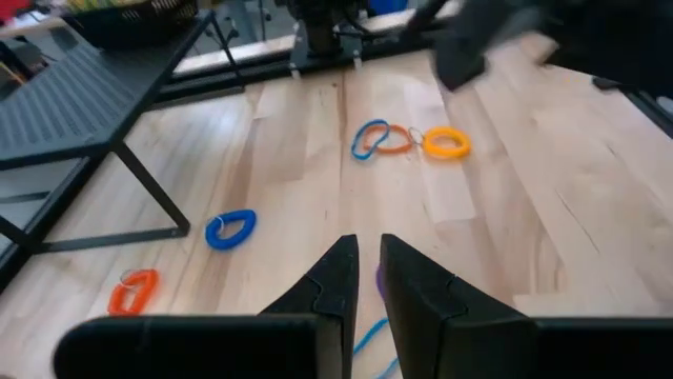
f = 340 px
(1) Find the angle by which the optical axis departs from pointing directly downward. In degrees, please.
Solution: 46°
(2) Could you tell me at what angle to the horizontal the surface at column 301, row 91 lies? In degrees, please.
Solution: 0°
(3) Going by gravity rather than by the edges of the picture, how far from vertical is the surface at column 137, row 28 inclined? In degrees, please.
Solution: 11°
